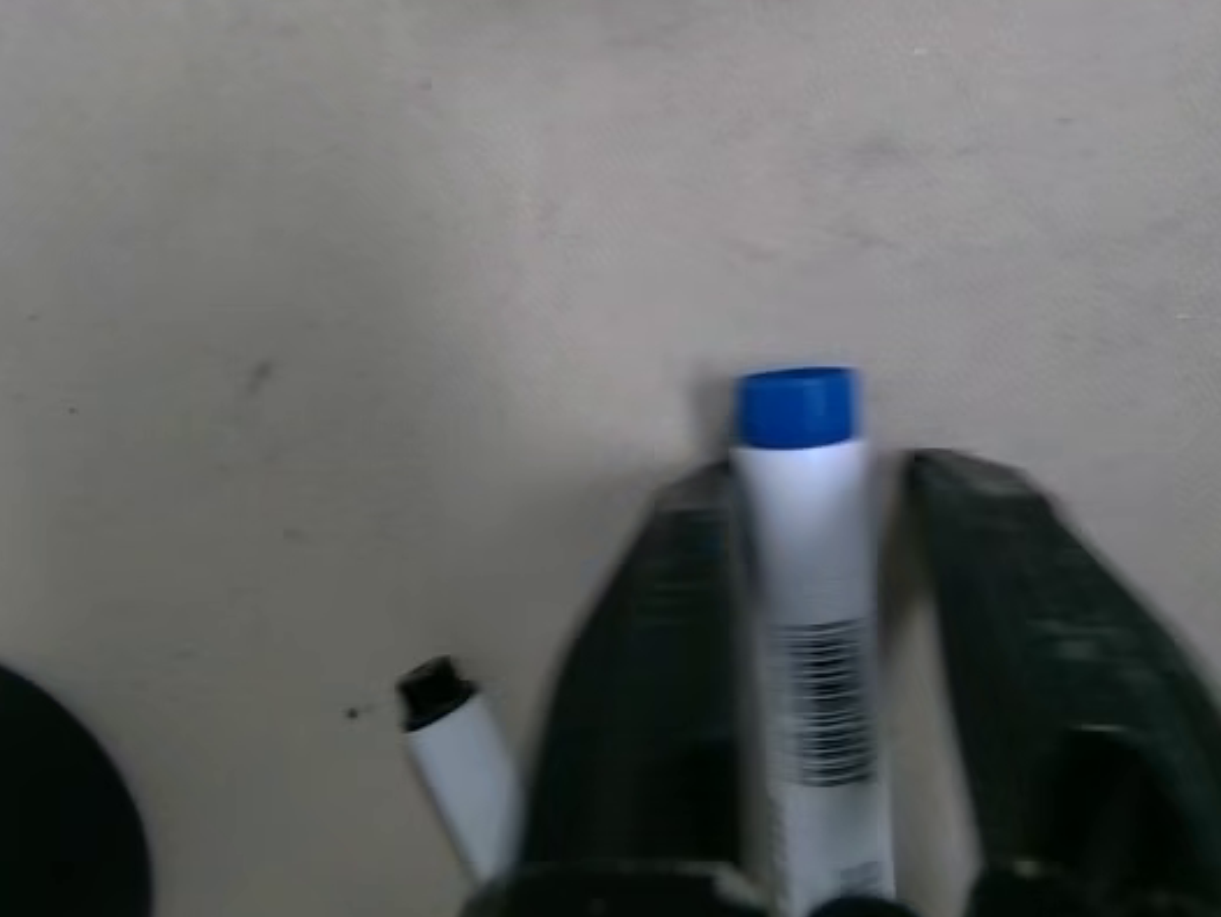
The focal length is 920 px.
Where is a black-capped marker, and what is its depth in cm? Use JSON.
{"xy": [456, 753], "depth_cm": 10.6}
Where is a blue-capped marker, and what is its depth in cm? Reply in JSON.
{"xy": [799, 590], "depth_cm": 9.6}
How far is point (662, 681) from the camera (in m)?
0.068
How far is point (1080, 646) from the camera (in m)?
0.067
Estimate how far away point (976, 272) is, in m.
0.105
